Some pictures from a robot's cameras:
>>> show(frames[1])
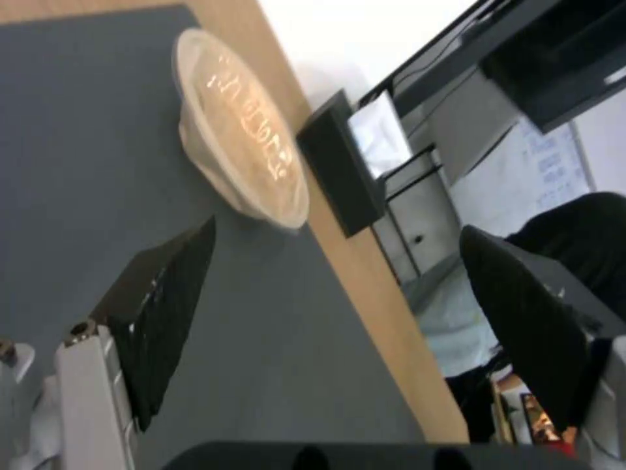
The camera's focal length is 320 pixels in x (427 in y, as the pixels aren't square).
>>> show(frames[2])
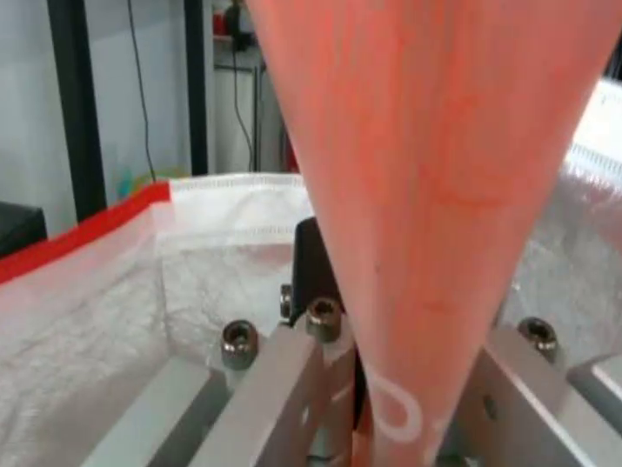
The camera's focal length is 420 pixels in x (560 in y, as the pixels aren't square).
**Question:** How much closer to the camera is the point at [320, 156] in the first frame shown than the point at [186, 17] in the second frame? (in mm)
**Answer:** 521 mm.

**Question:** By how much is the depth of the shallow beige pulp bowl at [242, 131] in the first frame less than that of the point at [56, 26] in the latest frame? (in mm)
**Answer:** 254 mm.

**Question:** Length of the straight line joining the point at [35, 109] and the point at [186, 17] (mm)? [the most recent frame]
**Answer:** 507 mm.

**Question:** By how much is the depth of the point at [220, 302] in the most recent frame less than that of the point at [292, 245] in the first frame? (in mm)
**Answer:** 282 mm.

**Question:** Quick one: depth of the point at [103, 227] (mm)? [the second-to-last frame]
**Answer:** 266 mm.

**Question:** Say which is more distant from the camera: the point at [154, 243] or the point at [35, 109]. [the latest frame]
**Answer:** The point at [35, 109].

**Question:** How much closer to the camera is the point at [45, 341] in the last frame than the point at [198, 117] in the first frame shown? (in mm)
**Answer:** 144 mm.

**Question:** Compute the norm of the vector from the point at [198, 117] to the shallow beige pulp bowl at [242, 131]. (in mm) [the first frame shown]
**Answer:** 116 mm.

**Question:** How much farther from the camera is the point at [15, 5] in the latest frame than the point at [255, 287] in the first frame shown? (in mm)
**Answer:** 285 mm.

